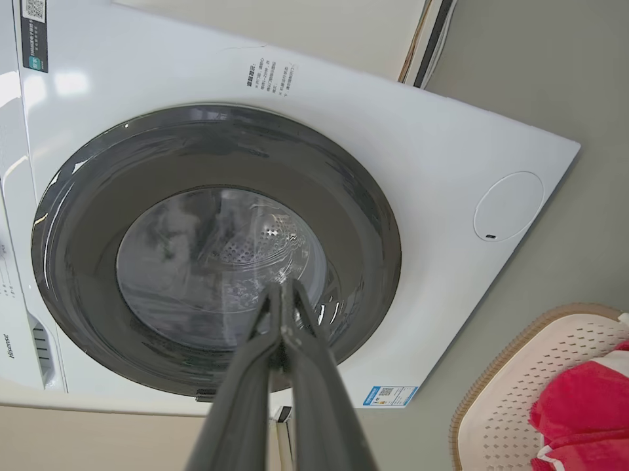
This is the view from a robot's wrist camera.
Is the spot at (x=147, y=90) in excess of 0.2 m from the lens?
yes
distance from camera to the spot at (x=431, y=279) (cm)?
Looks like 48.9 cm.
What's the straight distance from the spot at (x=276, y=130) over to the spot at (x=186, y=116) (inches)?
That's roughly 3.5 in.
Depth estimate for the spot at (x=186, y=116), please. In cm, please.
I'd say 29.6 cm.
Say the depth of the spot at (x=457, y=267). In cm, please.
That's 48.6 cm.
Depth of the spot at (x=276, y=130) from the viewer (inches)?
12.6 in from the camera.
